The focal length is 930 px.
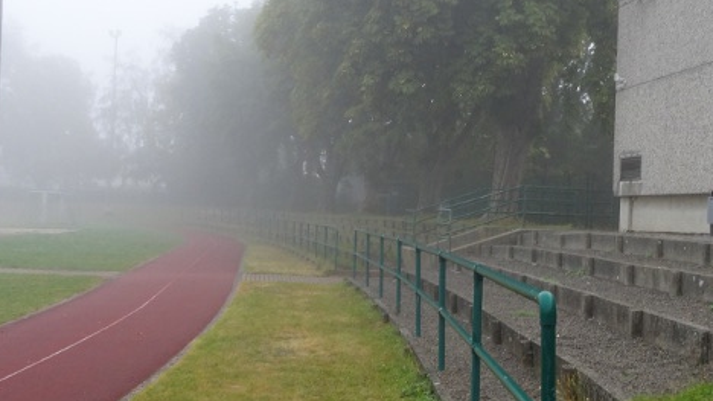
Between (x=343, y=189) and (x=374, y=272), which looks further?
(x=343, y=189)

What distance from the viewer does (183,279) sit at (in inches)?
784

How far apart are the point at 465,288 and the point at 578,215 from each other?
10156mm

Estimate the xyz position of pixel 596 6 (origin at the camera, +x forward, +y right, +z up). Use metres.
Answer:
(20.84, 5.47, 4.41)

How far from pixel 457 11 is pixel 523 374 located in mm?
16360

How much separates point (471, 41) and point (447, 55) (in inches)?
40.5

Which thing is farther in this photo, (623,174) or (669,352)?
(623,174)

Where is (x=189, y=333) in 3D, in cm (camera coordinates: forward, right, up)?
(1187, -207, -166)

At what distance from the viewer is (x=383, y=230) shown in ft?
82.5

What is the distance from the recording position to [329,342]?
10333 mm

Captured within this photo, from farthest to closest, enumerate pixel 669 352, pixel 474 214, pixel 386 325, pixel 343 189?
pixel 343 189
pixel 474 214
pixel 386 325
pixel 669 352

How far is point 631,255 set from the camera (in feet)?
33.1

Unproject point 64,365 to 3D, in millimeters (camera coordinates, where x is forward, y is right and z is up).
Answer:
(9468, -2858, -1629)

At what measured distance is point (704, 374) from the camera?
16.5 ft

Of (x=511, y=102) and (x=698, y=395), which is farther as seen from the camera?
(x=511, y=102)

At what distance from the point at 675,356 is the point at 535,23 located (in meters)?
15.4

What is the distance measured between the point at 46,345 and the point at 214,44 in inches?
1623

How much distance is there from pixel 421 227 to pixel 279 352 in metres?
12.3

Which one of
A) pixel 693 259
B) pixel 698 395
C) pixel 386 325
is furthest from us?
pixel 386 325

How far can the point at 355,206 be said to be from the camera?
43652 millimetres

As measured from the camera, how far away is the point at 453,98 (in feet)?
73.2

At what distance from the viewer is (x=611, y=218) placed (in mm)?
21181

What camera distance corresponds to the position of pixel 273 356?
9.45m
